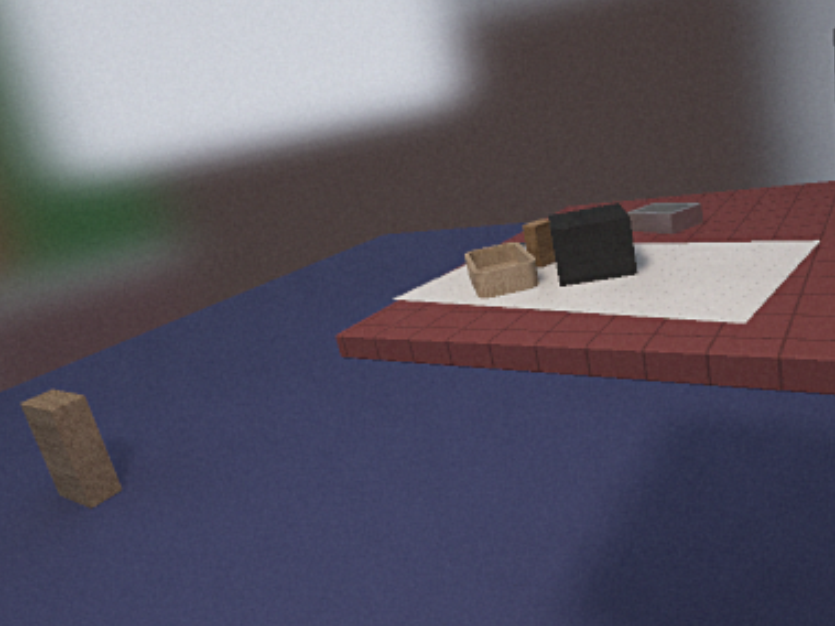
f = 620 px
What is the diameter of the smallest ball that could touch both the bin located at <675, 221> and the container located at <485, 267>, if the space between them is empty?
7.2 in
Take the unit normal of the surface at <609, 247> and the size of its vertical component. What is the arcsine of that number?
0°
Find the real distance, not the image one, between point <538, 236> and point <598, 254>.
4.7 in
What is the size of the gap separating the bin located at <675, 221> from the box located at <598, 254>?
3.9 in
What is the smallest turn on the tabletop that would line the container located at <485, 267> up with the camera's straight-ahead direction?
3°
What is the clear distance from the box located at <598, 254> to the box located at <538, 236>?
0.6 in
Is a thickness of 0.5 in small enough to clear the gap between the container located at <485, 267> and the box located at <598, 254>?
Yep
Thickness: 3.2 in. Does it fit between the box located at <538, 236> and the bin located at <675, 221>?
Yep
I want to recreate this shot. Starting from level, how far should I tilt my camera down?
17°
